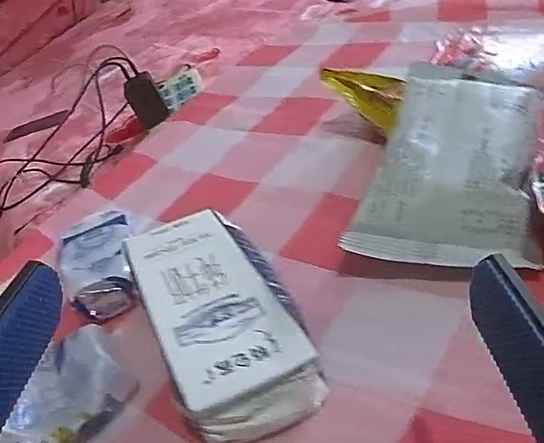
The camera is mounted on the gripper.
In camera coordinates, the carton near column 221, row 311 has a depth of 0.218 meters.
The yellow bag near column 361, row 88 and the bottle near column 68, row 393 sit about 0.258 meters from each other.
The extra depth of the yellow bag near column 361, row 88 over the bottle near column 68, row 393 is 0.111 meters.
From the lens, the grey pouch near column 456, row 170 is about 0.236 meters away.
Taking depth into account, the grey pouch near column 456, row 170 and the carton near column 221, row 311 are 0.128 meters apart.
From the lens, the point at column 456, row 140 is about 0.249 meters away.
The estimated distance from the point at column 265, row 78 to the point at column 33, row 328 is 0.425 meters.
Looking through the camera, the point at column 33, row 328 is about 0.100 meters away.
